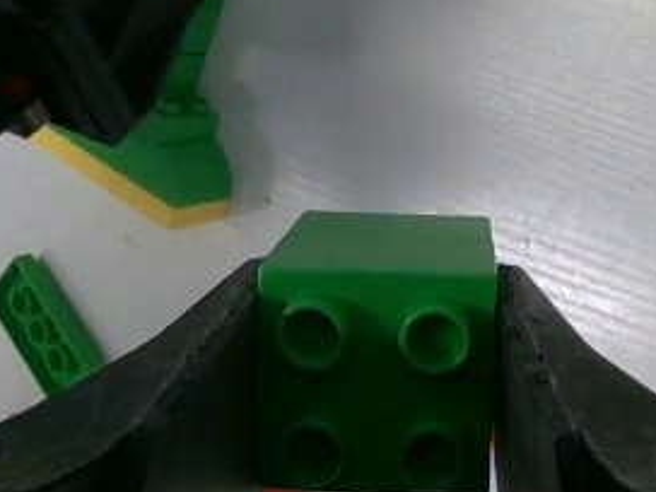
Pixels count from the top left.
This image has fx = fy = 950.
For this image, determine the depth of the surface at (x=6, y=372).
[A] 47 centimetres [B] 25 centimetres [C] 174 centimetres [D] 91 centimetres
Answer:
[A]
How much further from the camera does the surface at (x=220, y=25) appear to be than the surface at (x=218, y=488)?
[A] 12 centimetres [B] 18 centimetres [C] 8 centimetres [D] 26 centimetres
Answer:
[D]
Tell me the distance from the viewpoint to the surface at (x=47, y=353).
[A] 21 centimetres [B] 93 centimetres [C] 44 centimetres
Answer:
[C]
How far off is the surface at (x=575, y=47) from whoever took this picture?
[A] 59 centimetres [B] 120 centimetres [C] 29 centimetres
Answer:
[C]
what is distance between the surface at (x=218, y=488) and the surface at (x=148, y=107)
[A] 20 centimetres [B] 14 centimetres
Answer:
[A]
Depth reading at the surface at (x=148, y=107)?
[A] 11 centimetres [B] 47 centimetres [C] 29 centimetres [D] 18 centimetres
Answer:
[C]
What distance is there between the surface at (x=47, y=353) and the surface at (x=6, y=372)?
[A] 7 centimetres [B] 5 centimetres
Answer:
[B]
